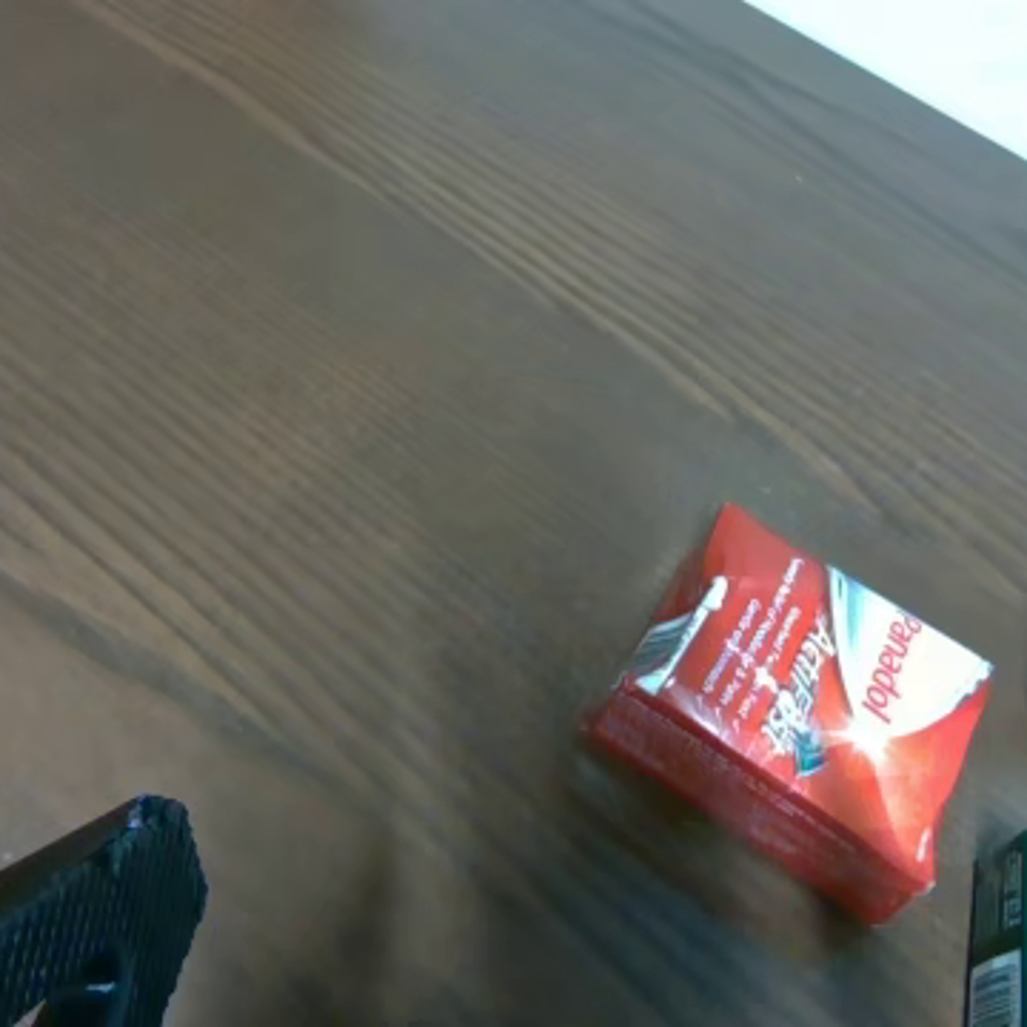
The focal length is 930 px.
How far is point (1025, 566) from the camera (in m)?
0.323
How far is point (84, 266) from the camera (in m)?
0.284
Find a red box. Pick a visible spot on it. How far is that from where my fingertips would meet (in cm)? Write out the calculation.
Where the fingertips would meet: pixel (602, 843), depth ≈ 9.5 cm
Red box: pixel (794, 703), depth ≈ 21.9 cm
Forward = object depth − fingertip depth = 21.9 − 9.5 = 12.4 cm
Right of the fingertips ≈ 4.4 cm
Down from the fingertips ≈ 1.1 cm
Distance = √(forward² + right² + down²) = √(12.4² + 4.4² + 1.1²) = 13.2 cm
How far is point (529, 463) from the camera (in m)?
0.286
